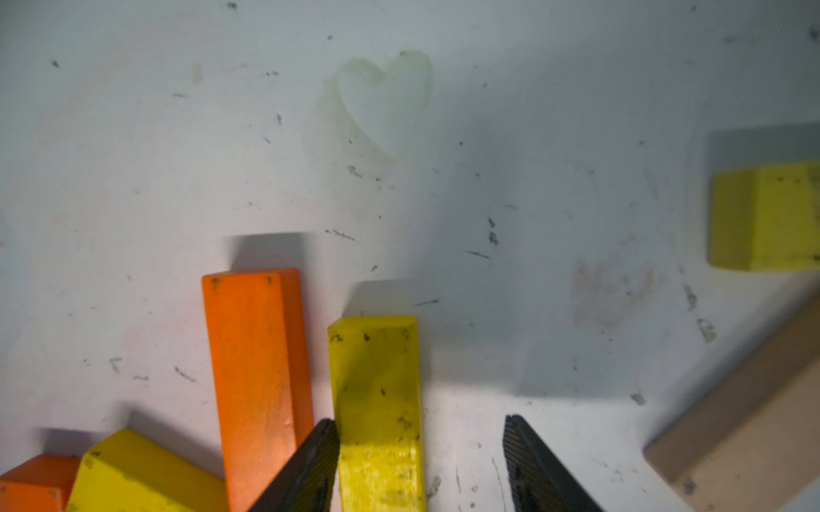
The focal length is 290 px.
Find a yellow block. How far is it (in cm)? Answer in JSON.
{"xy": [374, 345], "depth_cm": 9.1}
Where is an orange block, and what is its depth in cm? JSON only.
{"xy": [252, 301], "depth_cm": 9.7}
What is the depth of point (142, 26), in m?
0.106
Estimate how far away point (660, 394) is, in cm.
10.4
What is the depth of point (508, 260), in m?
0.102
